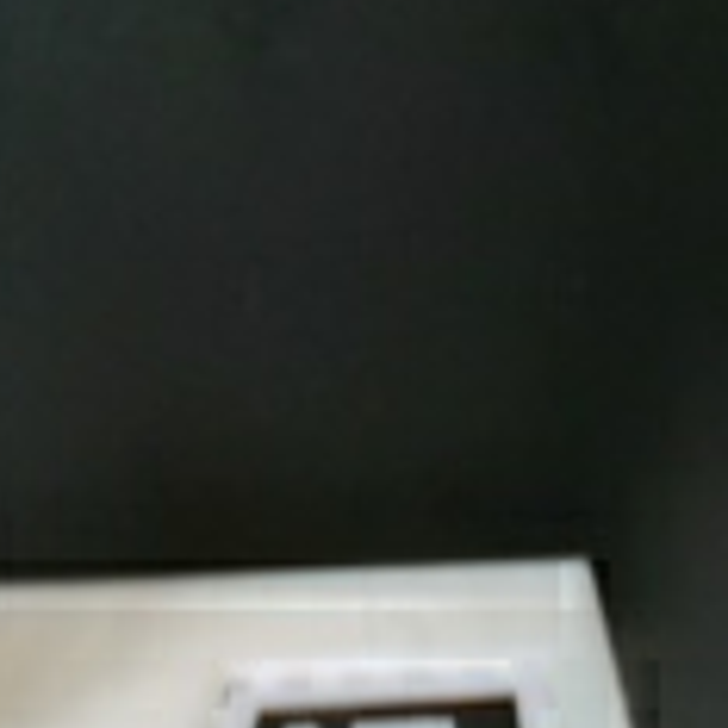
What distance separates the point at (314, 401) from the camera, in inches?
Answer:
about 3.9 in
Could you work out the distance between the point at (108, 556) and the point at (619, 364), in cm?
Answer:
about 5.3 cm
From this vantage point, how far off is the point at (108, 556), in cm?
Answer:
about 10.3 cm
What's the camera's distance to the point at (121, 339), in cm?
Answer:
about 10.0 cm
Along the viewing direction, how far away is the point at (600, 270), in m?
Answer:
about 0.096 m
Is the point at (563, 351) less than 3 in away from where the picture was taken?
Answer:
no
